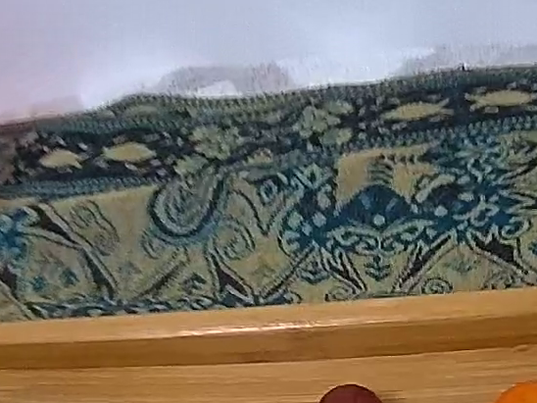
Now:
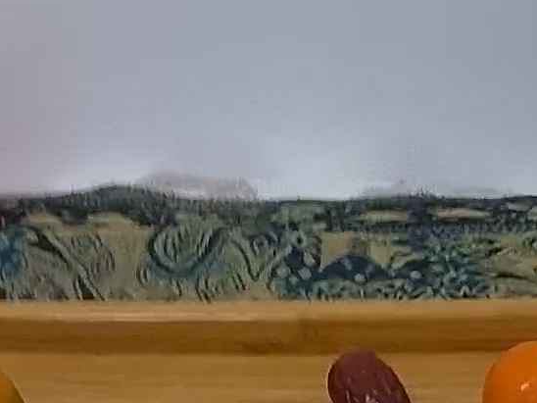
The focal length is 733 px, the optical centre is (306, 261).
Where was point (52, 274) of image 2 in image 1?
[58, 253]
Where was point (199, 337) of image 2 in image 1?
[192, 349]
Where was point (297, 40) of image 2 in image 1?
out of view
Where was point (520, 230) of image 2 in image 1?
out of view
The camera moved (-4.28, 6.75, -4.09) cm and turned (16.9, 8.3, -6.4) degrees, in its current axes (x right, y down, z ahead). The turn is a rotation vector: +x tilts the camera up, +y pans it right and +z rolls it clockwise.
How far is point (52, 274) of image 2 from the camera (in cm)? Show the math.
In image 1: (58, 253)
Lens distortion: too large to triangulate
Depth ≈ 33.7 cm
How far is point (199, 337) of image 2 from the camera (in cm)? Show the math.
In image 1: (192, 349)
Lens distortion: small
Without the rotation = (192, 349) rotated by (-16.9, -8.3, 6.4) degrees = (41, 569)
Shift in y = 569 − 337 = 232 px
Pixels from centre = 569 − 261 = 308 px
Depth = (focal length × move down − pixels from centre × move ahead) / shift = (733 × 6.75 − 308 × (-4.09)) / 232 = (4947.75 − (-1259.72)) / 232 = 6207.47 / 232 = 26.8 cm
